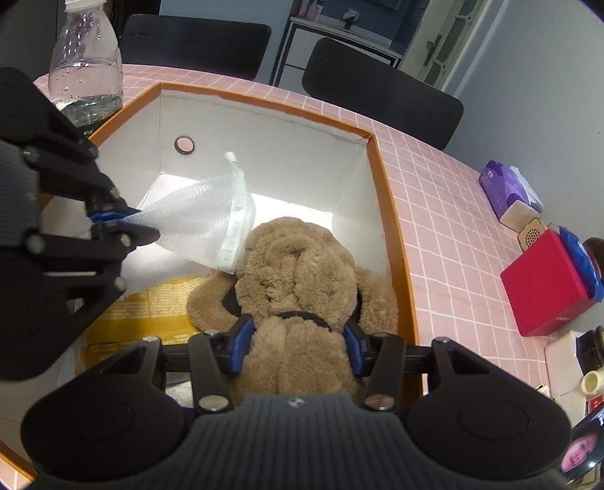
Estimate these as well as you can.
3D dist pixel 432,232 to pixel 243,365:
35.8 centimetres
depth at pixel 288,168:
28.5 centimetres
Euclidean pixel 288,168–pixel 280,302:
18.9 centimetres
depth at pixel 436,334:
27.1 centimetres
pixel 164,431 distance to camera:
4.4 centimetres
pixel 432,232 observed depth:
37.9 centimetres
viewer distance to pixel 155,172:
27.9 centimetres
pixel 243,365 z-depth:
10.1 centimetres
